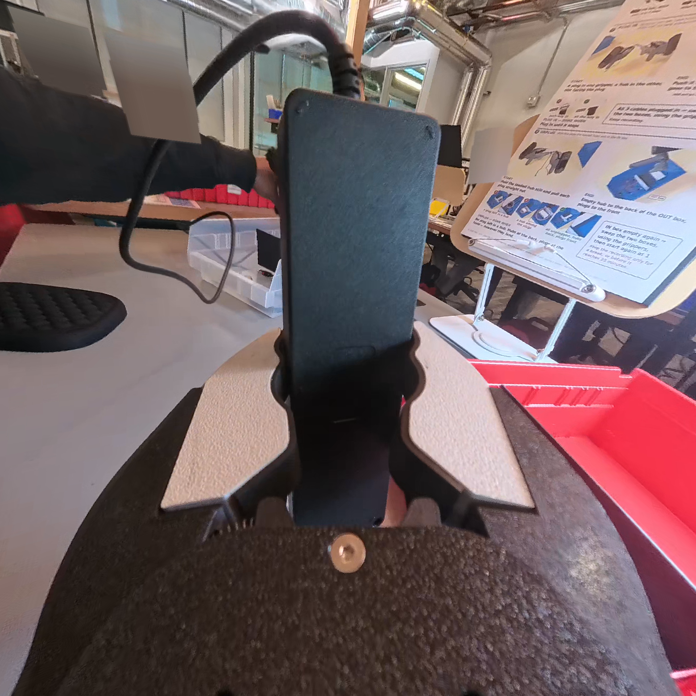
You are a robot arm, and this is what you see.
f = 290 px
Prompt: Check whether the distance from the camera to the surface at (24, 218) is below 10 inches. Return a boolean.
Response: False

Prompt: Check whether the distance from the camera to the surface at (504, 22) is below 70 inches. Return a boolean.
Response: False

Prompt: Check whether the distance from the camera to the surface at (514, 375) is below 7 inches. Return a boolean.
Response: False

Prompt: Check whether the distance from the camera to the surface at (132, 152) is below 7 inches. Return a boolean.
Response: False

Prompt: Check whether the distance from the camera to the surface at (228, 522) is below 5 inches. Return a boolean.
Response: True

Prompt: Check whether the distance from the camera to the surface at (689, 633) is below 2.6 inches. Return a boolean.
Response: False

